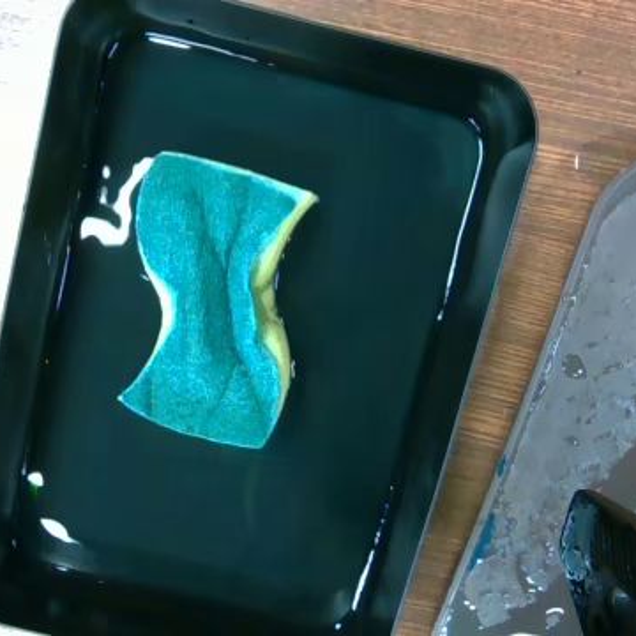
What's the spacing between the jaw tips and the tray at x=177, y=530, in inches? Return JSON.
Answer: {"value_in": 8}
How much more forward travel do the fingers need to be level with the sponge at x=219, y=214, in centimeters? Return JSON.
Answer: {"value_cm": 15}
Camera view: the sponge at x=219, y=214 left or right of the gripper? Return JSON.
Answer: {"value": "left"}
